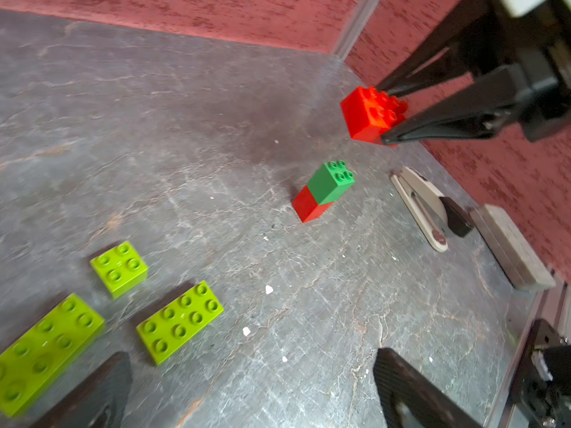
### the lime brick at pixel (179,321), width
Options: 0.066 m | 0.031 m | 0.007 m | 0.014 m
0.031 m

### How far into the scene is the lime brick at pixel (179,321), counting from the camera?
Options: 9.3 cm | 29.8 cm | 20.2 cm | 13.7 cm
20.2 cm

